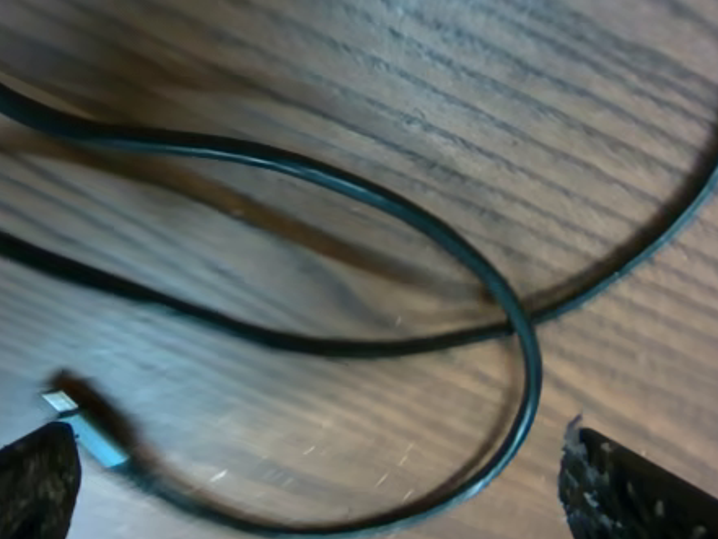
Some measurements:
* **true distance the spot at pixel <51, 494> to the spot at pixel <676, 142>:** 16.1cm
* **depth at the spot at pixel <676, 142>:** 14.2cm
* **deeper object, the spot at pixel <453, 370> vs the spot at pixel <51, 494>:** The spot at pixel <453, 370>
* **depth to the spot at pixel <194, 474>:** 16.1cm
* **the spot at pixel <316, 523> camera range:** 18.1cm
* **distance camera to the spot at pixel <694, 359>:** 17.9cm
